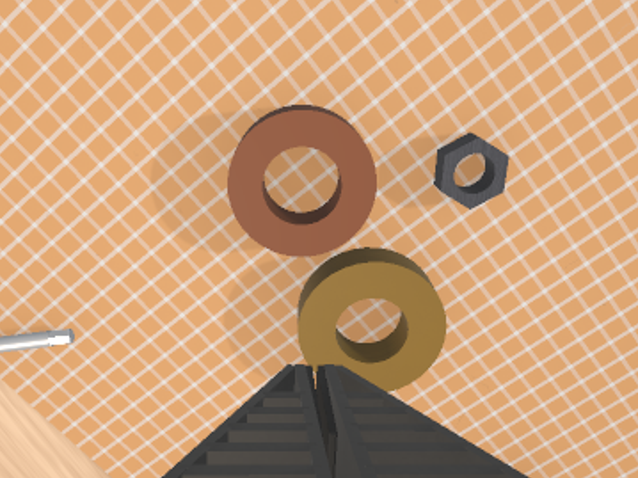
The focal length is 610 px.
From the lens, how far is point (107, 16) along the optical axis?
241 millimetres

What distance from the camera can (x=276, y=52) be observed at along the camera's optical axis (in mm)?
249

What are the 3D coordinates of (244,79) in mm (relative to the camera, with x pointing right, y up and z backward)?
(-31, 65, -252)

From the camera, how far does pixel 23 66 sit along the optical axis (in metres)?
0.245

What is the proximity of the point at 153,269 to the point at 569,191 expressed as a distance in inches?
7.33

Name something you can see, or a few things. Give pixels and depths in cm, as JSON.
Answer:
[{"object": "nut", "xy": [487, 178], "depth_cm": 26.2}]

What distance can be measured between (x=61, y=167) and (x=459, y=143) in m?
0.168

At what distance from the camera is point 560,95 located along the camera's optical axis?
26.0 centimetres

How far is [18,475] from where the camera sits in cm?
31.0

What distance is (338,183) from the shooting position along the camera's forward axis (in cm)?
26.2

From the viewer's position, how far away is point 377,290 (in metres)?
0.263

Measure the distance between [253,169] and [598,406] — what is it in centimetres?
20.8

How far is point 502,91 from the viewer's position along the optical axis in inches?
10.17

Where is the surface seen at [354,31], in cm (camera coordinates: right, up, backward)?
(1.4, 8.2, -24.8)
